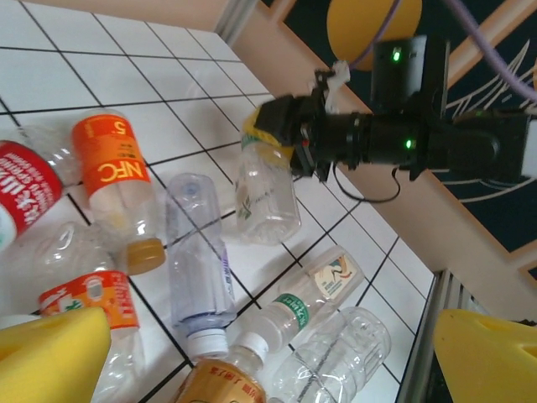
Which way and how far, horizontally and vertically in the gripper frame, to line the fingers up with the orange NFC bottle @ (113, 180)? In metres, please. left: 0.136 metres, down: 0.038 metres
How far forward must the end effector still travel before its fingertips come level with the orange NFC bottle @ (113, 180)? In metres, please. 0.198 metres
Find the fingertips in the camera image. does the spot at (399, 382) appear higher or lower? lower
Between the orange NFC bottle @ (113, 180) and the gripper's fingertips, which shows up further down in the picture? the gripper's fingertips
